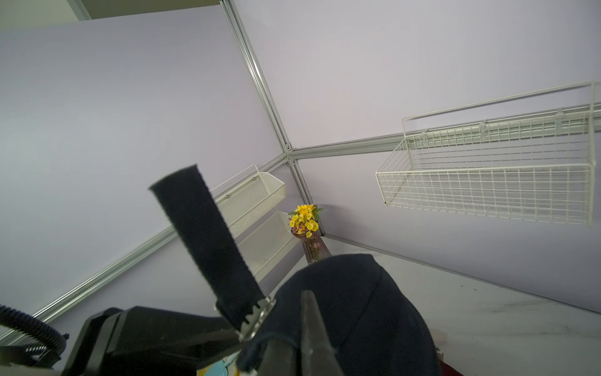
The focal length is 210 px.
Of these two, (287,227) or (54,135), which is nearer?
(54,135)

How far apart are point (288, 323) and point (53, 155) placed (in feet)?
2.309

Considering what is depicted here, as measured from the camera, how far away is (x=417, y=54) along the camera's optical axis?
0.421 m

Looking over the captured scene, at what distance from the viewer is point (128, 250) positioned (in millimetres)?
576

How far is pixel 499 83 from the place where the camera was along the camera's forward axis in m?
0.361

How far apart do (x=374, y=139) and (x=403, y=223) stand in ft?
0.899

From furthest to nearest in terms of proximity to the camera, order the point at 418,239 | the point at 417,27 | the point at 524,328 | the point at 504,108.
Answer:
the point at 418,239 > the point at 524,328 > the point at 417,27 > the point at 504,108

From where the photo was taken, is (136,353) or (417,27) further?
(417,27)

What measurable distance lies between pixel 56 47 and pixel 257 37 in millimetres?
507

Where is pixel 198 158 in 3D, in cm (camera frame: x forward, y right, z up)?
(68.3, -31.9, 7.7)

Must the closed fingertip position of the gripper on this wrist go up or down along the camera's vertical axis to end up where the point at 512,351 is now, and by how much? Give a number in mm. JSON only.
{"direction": "down", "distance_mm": 260}

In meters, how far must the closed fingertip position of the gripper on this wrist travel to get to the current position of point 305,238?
0.591

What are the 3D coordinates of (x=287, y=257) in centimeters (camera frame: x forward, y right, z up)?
(87.5, -4.0, -28.8)

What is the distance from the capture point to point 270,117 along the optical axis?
834mm

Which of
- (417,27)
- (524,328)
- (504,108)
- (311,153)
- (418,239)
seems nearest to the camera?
(504,108)

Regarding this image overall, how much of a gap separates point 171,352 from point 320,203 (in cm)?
83.4

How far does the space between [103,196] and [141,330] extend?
60.0cm

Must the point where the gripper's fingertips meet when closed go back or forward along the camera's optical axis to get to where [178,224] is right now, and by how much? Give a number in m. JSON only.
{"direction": "back", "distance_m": 0.024}

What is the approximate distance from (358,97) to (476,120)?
25.9cm

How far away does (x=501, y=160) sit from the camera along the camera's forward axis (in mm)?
406

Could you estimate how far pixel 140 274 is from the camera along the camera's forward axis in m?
0.589

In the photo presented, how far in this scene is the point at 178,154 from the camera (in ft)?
2.117

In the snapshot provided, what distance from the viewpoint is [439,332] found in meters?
0.490

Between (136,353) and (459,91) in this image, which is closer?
(136,353)

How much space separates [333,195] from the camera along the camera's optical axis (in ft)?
2.745

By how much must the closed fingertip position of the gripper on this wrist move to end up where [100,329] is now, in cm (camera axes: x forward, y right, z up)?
(2.3, -11.1, -2.6)

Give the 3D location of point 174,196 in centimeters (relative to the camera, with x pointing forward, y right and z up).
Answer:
(6.9, -4.0, -0.4)
